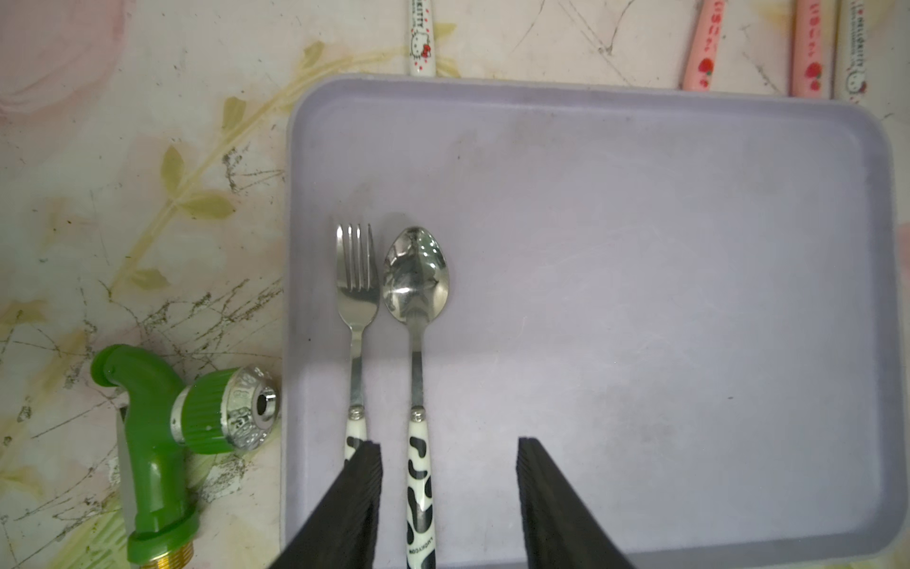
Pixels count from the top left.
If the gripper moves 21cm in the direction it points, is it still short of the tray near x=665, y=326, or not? no
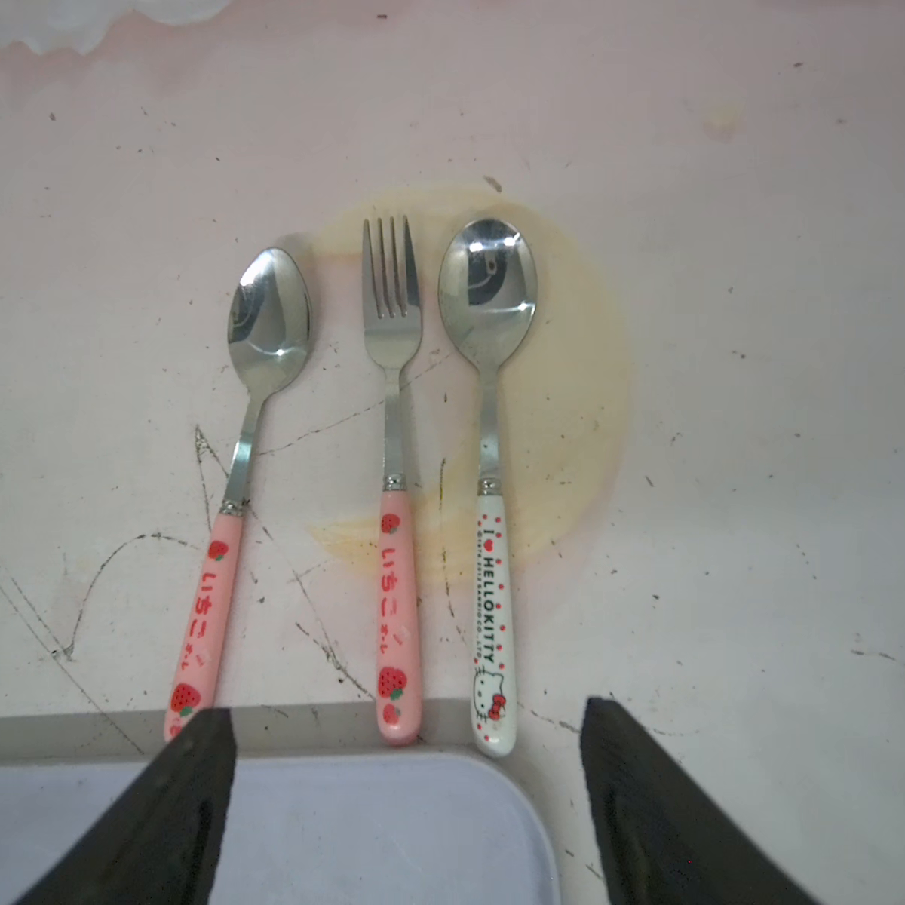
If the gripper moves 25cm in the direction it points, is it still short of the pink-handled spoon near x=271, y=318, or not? no
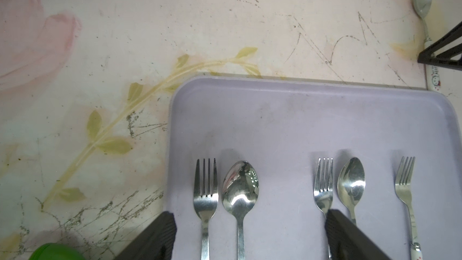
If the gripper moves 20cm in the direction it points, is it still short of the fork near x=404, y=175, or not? no
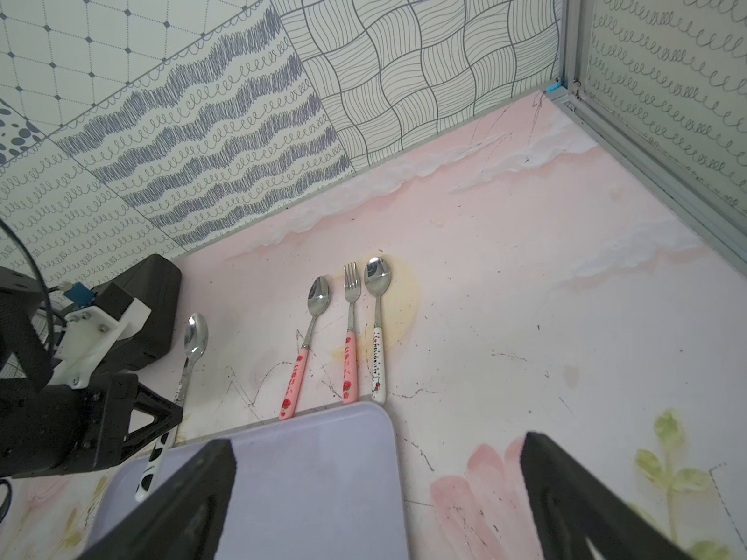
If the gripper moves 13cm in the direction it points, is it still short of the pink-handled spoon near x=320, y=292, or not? yes
